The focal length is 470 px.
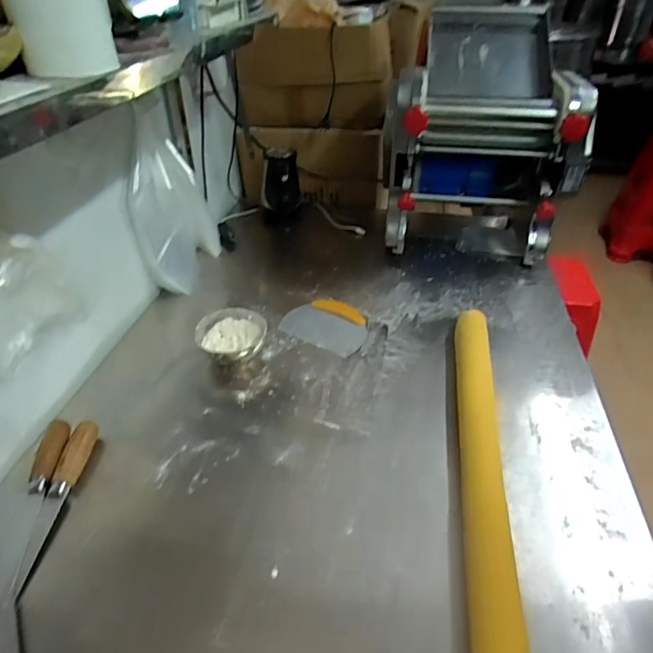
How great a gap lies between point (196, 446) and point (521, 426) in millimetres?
457

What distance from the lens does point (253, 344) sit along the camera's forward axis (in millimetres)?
791

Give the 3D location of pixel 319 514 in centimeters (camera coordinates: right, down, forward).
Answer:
(-0.8, 22.6, 56.8)

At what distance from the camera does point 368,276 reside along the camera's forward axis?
3.460 feet

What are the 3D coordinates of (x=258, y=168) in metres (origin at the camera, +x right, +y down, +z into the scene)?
(-0.195, -0.454, 1.359)

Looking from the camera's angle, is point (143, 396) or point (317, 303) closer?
point (143, 396)

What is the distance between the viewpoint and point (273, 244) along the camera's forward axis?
1218 millimetres

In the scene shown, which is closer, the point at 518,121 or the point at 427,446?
the point at 427,446

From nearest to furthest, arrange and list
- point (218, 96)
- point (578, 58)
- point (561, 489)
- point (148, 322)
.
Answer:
point (561, 489) → point (148, 322) → point (218, 96) → point (578, 58)

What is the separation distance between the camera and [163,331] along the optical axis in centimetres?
103.0

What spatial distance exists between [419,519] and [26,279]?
553 mm

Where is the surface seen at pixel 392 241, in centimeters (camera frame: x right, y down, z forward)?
(14.9, -19.2, 106.0)

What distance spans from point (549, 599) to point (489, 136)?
0.799 metres

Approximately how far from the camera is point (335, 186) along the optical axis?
136.6 cm

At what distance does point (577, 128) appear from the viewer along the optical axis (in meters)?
0.827

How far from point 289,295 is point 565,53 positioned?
1331 mm

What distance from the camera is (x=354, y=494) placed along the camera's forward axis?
1.908 ft

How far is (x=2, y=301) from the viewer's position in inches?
22.08

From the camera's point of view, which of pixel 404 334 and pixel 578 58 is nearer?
pixel 404 334

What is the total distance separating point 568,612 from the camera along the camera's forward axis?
0.488 metres

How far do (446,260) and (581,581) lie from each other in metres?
0.700

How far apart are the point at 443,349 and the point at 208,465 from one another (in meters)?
0.427

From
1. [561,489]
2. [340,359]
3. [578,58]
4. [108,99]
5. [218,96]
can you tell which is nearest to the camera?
[108,99]
